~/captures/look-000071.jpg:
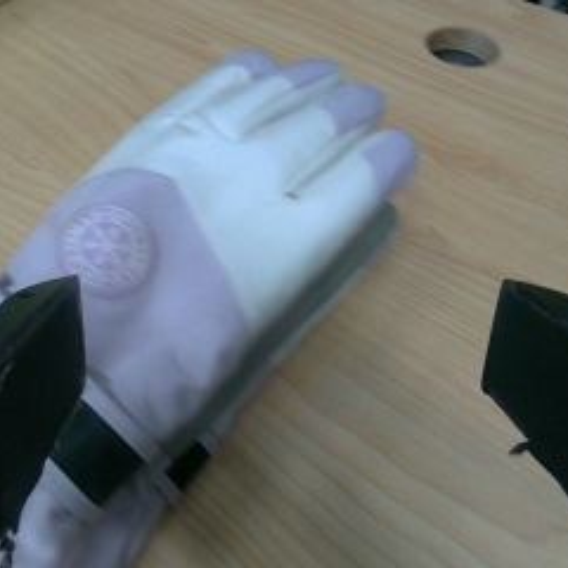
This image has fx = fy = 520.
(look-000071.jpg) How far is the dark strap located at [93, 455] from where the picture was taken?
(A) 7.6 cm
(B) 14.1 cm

B

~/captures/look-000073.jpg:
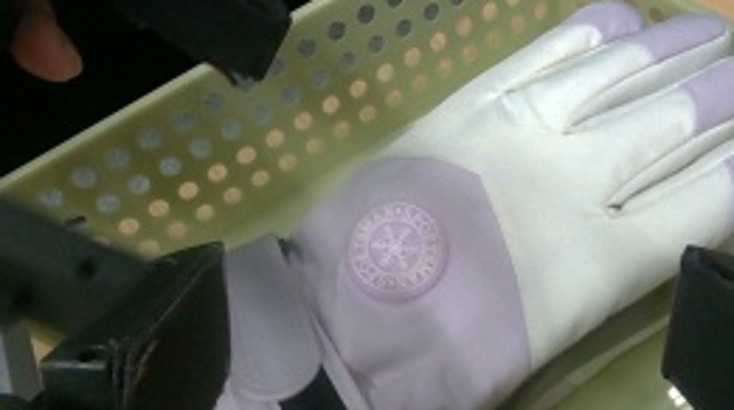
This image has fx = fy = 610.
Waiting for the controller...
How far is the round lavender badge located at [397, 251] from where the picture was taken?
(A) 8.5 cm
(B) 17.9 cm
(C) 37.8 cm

B

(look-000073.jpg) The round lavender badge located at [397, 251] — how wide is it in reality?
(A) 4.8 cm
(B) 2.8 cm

B

